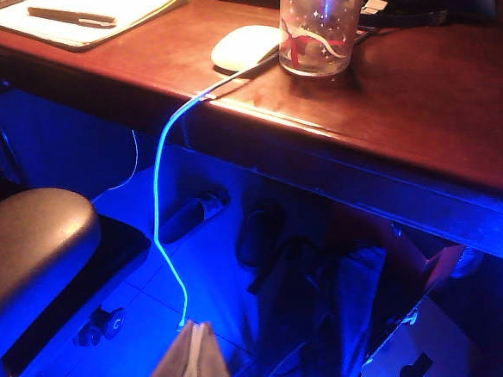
Input: So how far away from us is the white mouse at pixel (246, 47) in this picture? Roughly is fine. Spell it out.
Output: Forty-two centimetres
